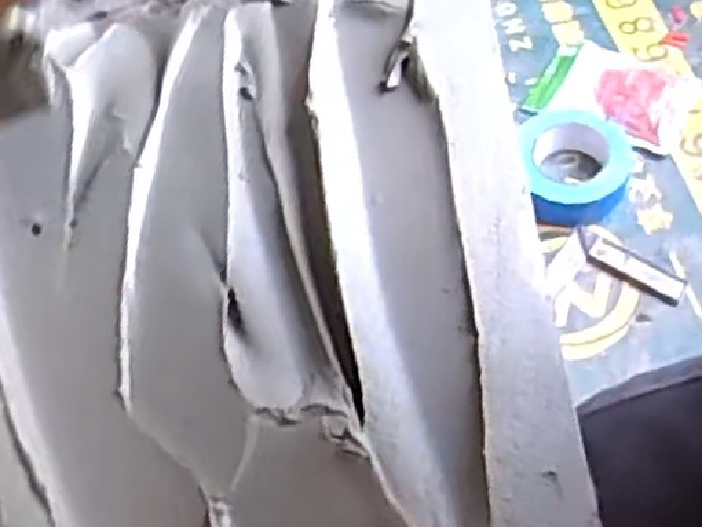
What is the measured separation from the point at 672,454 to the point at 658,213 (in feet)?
1.489

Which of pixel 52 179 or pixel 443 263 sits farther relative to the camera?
pixel 52 179

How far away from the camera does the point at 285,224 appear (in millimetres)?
599

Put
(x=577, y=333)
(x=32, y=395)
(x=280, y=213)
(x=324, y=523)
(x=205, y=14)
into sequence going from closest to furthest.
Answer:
(x=324, y=523) → (x=32, y=395) → (x=280, y=213) → (x=205, y=14) → (x=577, y=333)

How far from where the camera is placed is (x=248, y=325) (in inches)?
21.87

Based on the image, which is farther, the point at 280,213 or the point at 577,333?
the point at 577,333

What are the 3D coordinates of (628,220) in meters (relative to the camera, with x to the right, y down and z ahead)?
(0.289, -0.044, 0.991)

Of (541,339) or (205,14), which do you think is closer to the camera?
(541,339)

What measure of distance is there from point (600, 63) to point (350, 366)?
70.4 cm

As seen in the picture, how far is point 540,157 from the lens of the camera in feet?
3.396

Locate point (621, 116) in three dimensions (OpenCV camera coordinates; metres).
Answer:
(0.300, -0.163, 1.051)

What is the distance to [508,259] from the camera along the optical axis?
56.1 centimetres

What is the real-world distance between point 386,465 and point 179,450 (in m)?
0.109

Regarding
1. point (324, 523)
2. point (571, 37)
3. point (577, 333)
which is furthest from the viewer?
point (571, 37)

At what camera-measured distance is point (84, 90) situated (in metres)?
0.679

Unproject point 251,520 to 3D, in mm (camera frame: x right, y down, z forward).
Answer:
(-47, 124, 494)

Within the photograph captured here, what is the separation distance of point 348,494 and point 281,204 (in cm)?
19.5

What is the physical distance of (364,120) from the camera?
63.3cm

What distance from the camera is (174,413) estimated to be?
534 millimetres

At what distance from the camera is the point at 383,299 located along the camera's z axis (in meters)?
0.552

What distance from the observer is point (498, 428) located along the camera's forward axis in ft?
1.626

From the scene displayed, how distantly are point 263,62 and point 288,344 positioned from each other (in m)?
0.223

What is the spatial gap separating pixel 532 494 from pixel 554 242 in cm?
54.5
